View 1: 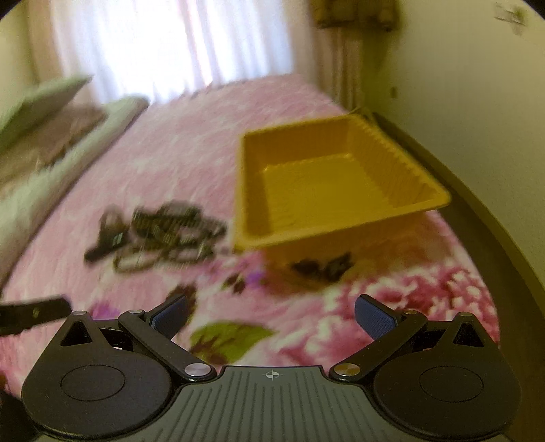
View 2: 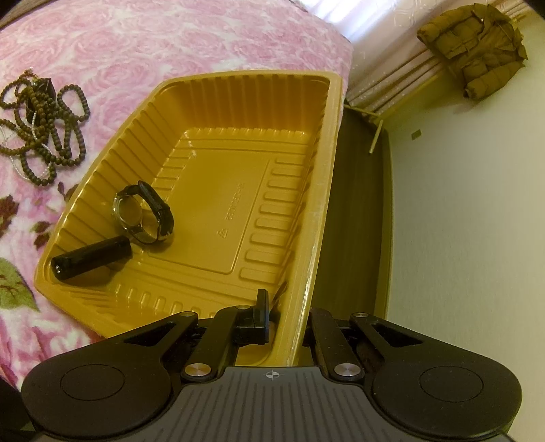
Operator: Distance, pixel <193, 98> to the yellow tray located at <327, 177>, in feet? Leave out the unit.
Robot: 0.7
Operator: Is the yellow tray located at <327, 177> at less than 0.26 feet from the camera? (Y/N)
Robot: N
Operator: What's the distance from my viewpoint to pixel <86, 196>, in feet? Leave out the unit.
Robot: 0.6
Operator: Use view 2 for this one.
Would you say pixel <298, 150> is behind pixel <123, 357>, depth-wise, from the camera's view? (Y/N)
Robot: Y
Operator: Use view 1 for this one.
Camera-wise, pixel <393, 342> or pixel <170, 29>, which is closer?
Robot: pixel <393, 342>
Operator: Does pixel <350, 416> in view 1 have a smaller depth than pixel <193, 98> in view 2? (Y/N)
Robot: Y
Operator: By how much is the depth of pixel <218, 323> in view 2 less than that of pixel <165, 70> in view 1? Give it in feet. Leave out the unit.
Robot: 5.2
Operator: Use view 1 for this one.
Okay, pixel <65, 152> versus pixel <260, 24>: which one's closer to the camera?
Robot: pixel <65, 152>
